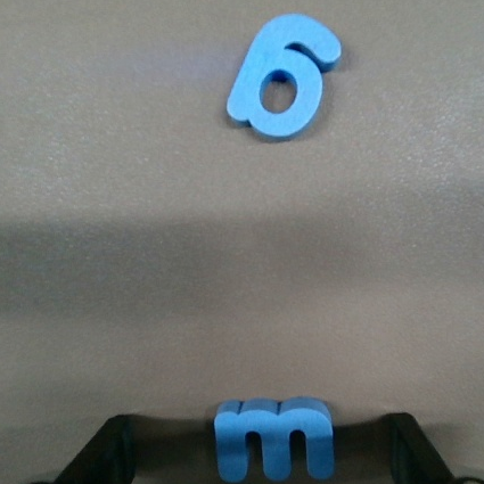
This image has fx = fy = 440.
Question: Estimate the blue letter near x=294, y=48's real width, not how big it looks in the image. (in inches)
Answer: 0.9 in

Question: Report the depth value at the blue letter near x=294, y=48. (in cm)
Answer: 12.2 cm

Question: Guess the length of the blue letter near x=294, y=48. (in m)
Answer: 0.033 m

